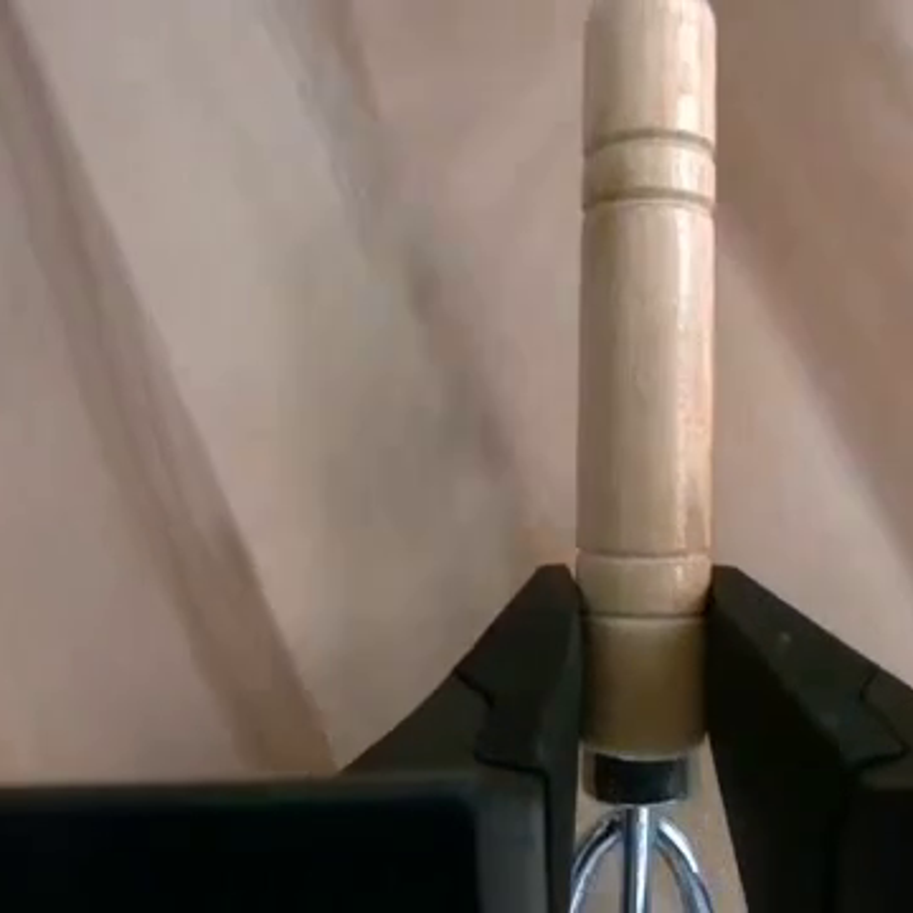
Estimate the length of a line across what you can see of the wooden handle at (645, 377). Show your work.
Actual size ≈ 1.5 cm
Endpoints: (582, 377), (711, 379)
Size in pixels = √((711 - 582)² + (379 - 377)²) = 129 px
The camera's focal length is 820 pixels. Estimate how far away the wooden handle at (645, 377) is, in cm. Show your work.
Distance from the camera = focal length × actual size / size in pixels = 820 × 1.5 / 129 = 9.5 cm
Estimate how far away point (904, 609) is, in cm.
12.5
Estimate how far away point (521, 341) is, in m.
0.132
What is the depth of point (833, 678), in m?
0.072
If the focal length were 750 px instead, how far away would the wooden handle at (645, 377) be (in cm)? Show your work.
Distance from the camera = focal length × actual size / size in pixels = 750 × 1.5 / 129 = 8.7 cm
